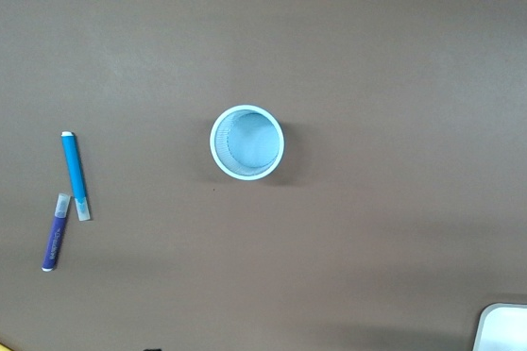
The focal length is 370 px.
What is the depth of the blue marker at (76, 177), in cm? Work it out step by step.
True size ≈ 13.2 cm
Endpoints: (67, 132), (85, 219)
Size in the image = √((85 - 67)² + (219 - 132)²) = 89 px
Depth = focal length × true size / size in the image = 370 × 13.2 / 89 = 54.9 cm
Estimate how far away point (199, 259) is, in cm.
58.4
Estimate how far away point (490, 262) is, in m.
0.585
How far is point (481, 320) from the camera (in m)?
0.604
